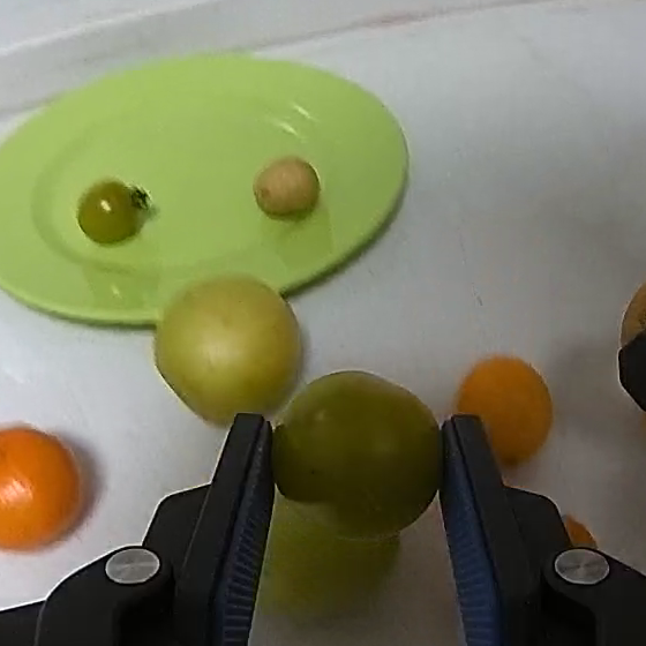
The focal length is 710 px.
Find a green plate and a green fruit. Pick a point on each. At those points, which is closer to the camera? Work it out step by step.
Green plate: at (180, 129), depth ≈ 38.6 cm
Green fruit: at (353, 447), depth ≈ 10.9 cm
Compare the depths: 10.9 < 38.6
Closer: green fruit
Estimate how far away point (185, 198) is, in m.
0.34
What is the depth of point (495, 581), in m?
0.08
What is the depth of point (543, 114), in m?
0.41
